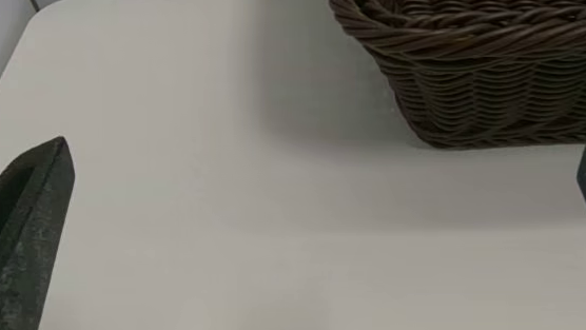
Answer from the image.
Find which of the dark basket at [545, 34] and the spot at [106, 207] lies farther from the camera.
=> The spot at [106, 207].
